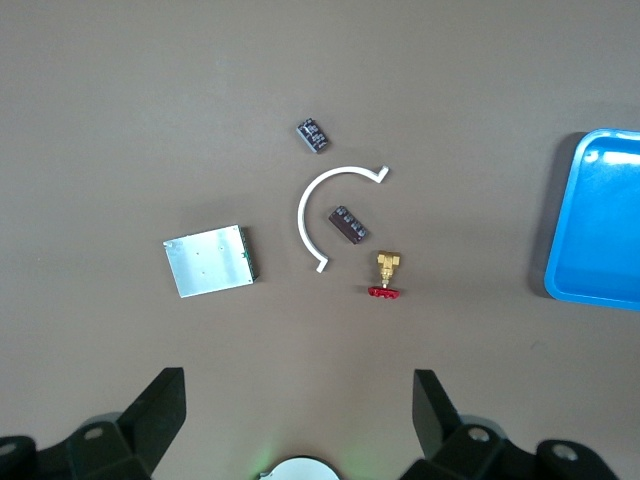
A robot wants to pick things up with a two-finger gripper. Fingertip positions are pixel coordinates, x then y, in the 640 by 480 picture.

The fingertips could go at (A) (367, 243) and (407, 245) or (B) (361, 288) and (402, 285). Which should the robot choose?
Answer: B

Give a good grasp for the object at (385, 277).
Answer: [[373, 271], [397, 274]]

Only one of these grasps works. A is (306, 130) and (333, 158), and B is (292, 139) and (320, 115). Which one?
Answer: B

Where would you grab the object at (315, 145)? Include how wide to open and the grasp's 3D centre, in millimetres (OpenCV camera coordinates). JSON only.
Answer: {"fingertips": [[301, 146], [325, 126]], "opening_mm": 48, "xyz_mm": [-15, -169, 608]}

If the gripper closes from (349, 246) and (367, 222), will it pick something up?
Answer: Yes

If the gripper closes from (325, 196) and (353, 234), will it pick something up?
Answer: No

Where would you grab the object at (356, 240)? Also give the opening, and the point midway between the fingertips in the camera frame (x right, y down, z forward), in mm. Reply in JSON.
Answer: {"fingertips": [[337, 235], [359, 213]], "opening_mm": 51, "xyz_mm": [40, -32, 631]}

